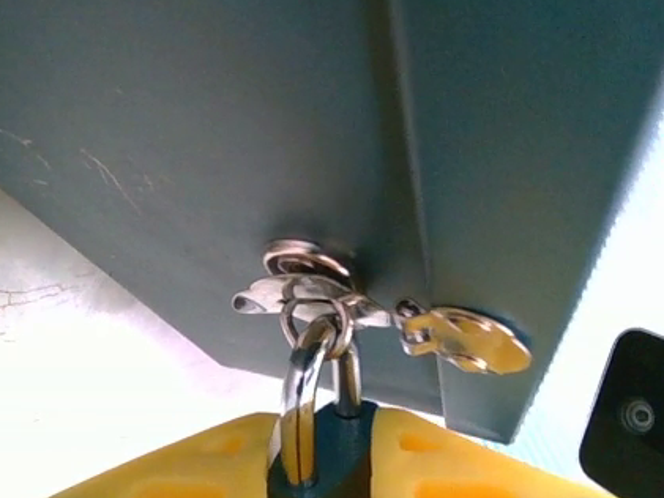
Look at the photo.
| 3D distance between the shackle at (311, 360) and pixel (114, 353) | 9.0 cm |
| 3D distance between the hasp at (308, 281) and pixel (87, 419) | 9.4 cm |
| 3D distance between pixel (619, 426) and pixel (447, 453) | 10.1 cm |
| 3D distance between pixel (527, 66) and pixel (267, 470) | 5.3 cm |
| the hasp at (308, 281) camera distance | 8.5 cm |
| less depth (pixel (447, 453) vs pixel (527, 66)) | pixel (527, 66) |
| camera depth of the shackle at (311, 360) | 7.8 cm |
